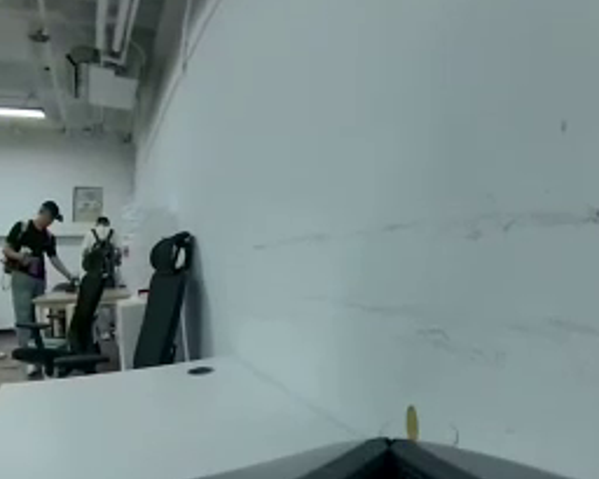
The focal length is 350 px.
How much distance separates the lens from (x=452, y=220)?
0.362m

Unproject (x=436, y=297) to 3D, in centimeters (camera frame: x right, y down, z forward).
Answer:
(15.5, 6.7, 37.9)

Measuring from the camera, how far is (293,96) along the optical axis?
742mm

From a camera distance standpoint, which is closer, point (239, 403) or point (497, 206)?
point (497, 206)

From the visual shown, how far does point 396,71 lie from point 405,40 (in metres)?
0.045

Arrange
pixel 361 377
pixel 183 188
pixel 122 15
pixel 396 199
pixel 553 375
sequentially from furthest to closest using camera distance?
pixel 122 15
pixel 183 188
pixel 361 377
pixel 396 199
pixel 553 375

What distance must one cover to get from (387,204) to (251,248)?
518mm

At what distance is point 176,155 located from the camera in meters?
2.093

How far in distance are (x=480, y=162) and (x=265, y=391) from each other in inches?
24.93

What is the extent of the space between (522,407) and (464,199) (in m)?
0.227

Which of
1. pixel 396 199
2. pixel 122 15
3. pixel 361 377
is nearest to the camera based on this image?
pixel 396 199

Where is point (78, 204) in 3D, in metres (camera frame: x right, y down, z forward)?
(-3.687, -0.611, 5.790)

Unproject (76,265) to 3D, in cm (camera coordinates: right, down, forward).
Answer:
(-379.8, 36.8, 586.0)

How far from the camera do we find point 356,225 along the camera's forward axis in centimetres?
52.3

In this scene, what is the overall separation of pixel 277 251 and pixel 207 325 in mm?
718

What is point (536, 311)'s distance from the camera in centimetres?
26.7

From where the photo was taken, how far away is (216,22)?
150.7 centimetres

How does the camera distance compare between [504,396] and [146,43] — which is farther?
[146,43]

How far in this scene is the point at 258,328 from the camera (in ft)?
2.874

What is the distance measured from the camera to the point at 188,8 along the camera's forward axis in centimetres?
215.7

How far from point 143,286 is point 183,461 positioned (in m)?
1.540

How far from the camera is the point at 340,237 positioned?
0.561m

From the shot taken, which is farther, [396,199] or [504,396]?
[396,199]
